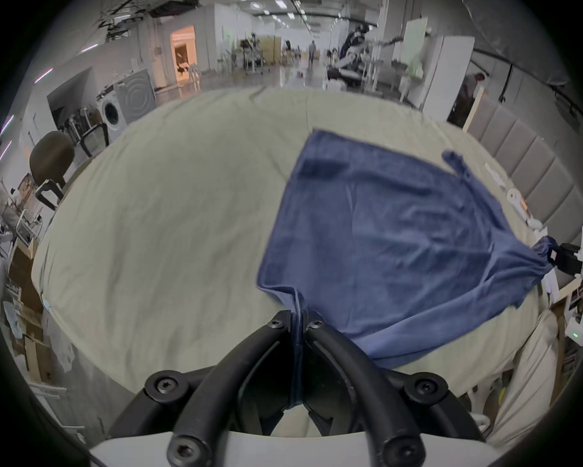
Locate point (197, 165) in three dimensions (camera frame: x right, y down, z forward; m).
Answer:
(-0.182, -0.131, 0.305)

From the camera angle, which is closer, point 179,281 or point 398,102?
point 179,281

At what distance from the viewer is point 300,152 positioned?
333mm

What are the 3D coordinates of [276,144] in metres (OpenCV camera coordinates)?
(-0.032, -0.188, 0.352)

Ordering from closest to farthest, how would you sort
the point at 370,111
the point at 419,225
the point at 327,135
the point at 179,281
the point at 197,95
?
1. the point at 179,281
2. the point at 419,225
3. the point at 327,135
4. the point at 370,111
5. the point at 197,95

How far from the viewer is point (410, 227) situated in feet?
0.745

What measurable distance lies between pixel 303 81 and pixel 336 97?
3366 mm

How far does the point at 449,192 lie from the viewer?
27.9 cm

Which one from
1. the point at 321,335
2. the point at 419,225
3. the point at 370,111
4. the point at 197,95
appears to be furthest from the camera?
the point at 197,95

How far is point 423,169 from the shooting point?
0.315m

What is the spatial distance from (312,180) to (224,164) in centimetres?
16.4

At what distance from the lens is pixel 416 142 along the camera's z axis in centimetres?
43.9

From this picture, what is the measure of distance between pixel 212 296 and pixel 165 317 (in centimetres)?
6.6

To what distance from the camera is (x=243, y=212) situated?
9.56 inches

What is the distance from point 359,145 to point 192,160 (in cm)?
35.8

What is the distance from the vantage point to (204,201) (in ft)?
0.827

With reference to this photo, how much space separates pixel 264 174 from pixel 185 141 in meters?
0.272

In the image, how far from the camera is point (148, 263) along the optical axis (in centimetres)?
19.1

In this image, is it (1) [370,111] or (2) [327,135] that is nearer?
(2) [327,135]

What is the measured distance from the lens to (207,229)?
22.4 cm

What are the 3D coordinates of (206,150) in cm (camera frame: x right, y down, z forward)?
(-18.3, -17.6, 33.6)

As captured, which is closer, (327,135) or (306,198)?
(306,198)

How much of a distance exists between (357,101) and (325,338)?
0.877 metres
